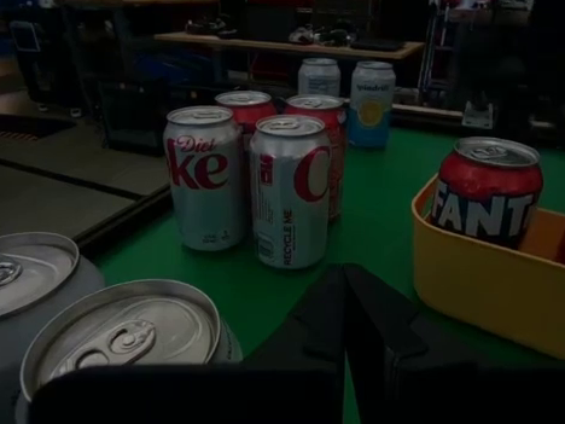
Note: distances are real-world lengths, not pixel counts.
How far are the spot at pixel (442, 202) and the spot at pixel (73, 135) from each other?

389.8 cm.

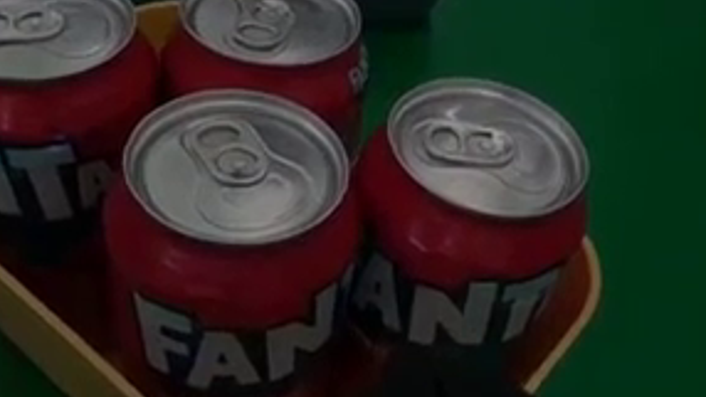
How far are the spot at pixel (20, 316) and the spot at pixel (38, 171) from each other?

4.4 cm.

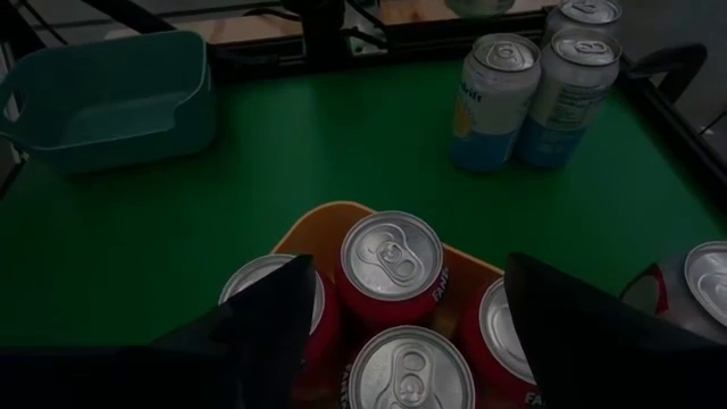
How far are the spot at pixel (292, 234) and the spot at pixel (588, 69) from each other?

26.7 cm.

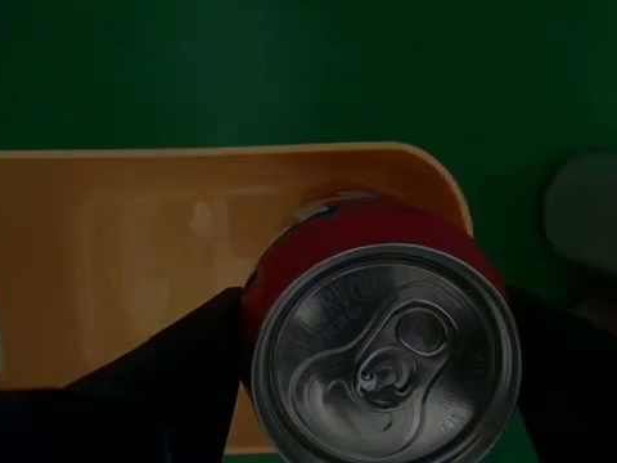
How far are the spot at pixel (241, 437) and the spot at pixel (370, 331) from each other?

14.9 cm.

